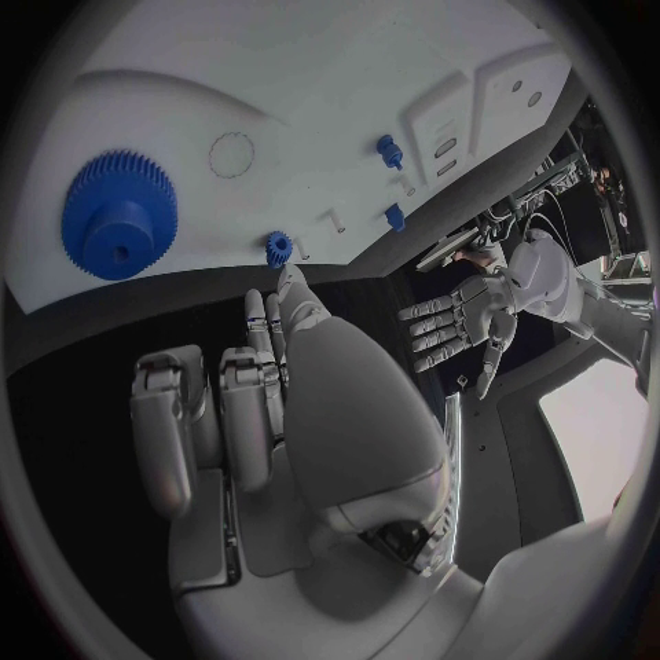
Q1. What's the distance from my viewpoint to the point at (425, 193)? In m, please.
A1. 0.200

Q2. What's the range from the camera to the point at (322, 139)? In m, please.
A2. 0.087

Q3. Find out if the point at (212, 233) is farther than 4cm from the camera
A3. yes

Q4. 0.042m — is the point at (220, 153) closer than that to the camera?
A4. no

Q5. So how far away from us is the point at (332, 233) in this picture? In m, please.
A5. 0.199

